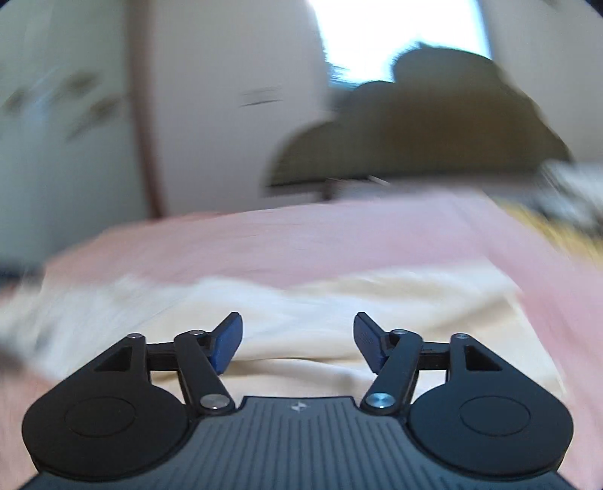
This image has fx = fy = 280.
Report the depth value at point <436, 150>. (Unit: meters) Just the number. 1.31
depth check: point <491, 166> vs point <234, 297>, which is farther point <491, 166>
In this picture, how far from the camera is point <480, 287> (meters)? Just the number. 0.28
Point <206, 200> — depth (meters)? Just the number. 1.64
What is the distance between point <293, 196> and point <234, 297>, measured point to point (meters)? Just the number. 1.29
